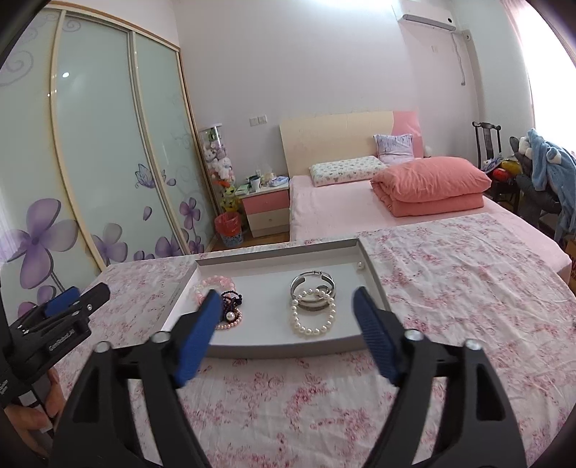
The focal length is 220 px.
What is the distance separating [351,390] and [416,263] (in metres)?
0.246

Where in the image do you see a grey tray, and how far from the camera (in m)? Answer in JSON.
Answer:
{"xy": [274, 261], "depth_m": 0.414}

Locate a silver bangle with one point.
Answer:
(312, 284)

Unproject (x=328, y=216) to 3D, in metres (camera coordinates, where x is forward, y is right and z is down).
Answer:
(1.293, 0.238, -0.102)

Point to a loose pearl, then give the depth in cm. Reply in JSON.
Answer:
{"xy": [359, 266], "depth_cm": 35.7}

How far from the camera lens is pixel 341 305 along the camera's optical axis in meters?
0.300

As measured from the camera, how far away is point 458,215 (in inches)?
38.84

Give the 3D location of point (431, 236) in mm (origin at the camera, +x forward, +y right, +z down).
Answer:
(398, 300, 5)

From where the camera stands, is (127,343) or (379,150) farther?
(379,150)

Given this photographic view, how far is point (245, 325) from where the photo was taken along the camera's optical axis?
301 mm

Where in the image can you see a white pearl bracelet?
(313, 317)

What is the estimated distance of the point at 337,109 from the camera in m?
1.967

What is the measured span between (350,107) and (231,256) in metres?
2.158

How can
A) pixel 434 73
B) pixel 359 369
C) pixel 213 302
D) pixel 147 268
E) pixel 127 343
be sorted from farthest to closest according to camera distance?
pixel 434 73
pixel 147 268
pixel 127 343
pixel 359 369
pixel 213 302

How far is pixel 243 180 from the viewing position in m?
2.317

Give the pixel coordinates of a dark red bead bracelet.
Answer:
[230, 301]

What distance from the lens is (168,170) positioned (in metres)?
1.577

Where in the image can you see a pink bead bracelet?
[216,283]

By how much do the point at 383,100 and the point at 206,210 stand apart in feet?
7.262

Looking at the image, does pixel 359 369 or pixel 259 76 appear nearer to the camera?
pixel 359 369

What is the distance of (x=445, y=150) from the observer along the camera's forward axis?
205.5cm

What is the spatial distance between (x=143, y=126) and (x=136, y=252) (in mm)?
907

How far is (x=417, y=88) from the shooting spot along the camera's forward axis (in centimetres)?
177.1
